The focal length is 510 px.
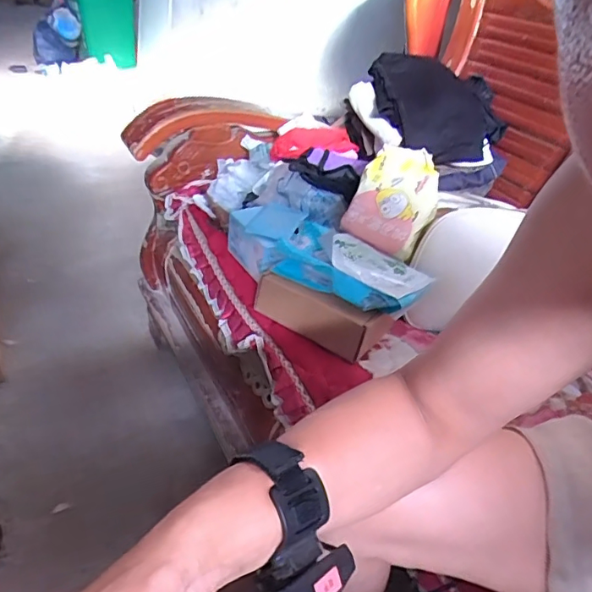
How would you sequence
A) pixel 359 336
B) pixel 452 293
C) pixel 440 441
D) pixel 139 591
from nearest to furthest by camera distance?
pixel 139 591
pixel 440 441
pixel 359 336
pixel 452 293

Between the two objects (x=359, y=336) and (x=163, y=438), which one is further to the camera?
(x=163, y=438)

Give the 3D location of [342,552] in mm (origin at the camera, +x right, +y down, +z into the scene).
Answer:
(30, 164, 327)

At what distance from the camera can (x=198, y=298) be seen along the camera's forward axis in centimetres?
94.5

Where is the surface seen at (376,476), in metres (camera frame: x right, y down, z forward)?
(0.052, 0.117, 0.333)

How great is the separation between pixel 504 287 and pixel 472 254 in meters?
0.563

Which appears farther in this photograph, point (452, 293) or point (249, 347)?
point (452, 293)

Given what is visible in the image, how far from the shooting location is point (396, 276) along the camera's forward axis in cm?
74.9

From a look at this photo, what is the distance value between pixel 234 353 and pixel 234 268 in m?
0.172

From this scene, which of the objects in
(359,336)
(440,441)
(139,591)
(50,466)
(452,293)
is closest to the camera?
(139,591)

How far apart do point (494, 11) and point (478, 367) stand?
98.4 cm

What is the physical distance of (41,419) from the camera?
1.064 metres

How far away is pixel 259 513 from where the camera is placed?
10.95 inches

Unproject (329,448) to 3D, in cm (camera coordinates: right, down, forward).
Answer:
(2.1, 9.6, 32.1)

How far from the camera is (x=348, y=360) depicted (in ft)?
2.345

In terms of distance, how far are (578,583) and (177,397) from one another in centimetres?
85.9

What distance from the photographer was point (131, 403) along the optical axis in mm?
1114

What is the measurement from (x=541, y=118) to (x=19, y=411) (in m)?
1.181

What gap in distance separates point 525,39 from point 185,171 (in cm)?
71.6

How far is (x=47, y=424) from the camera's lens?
1.056 meters

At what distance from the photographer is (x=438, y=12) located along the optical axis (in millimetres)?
1156

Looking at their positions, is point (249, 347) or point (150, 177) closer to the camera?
point (249, 347)

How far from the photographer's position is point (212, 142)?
1.105 meters
